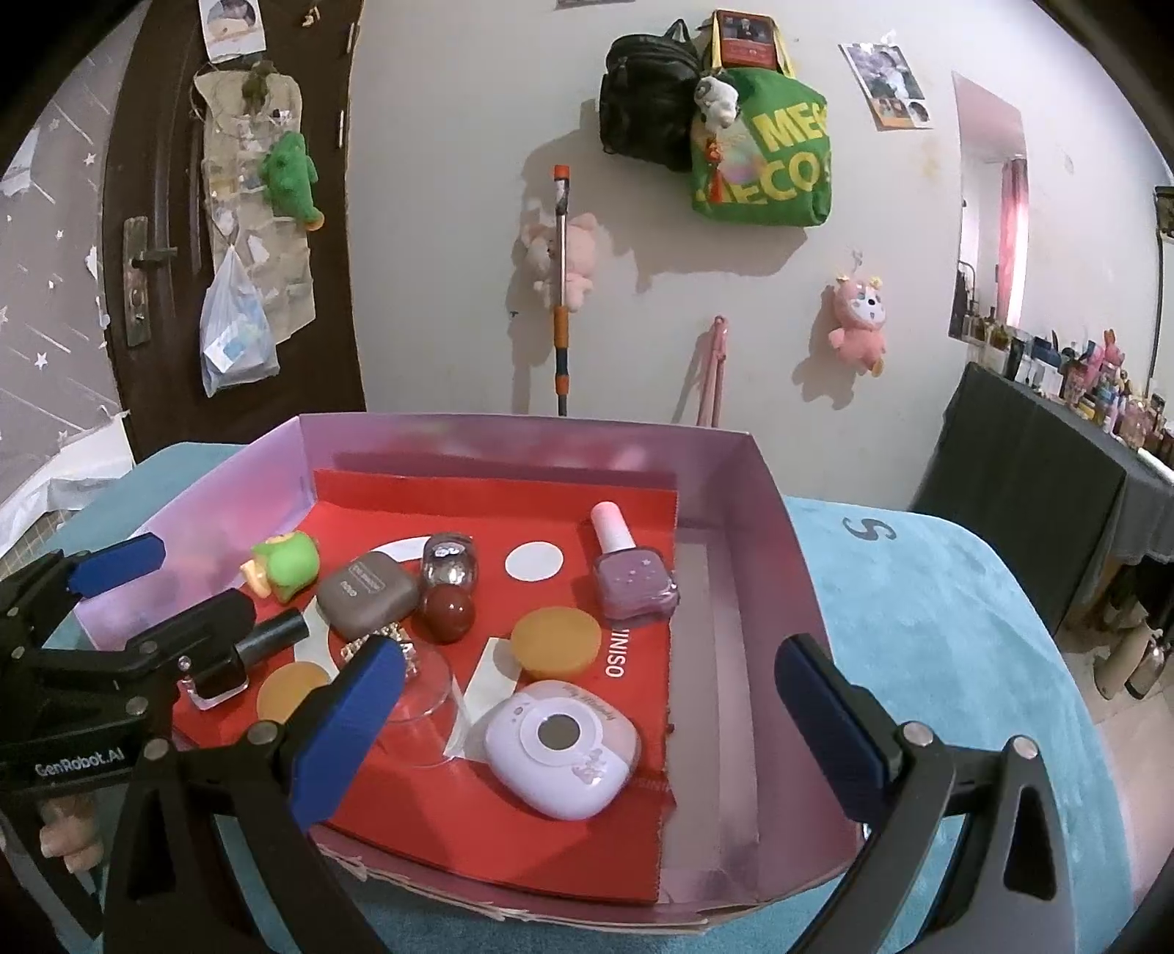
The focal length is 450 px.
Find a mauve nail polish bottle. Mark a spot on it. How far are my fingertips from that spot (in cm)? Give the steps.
Where the fingertips would meet: at (591, 633), depth ~ 12.9 cm
Mauve nail polish bottle: at (637, 588), depth ~ 20.1 cm
Forward = object depth - fingertip depth = 20.1 - 12.9 = 7.2 cm
Right of the fingertips ~ 2.1 cm
Down from the fingertips ~ -0.1 cm
Distance = sqrt(forward**2 + right**2 + down**2) = sqrt(7.2**2 + 2.1**2 + (-0.1)**2) = 7.5 cm
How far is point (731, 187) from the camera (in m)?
0.720
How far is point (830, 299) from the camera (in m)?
0.931
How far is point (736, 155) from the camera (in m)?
0.664
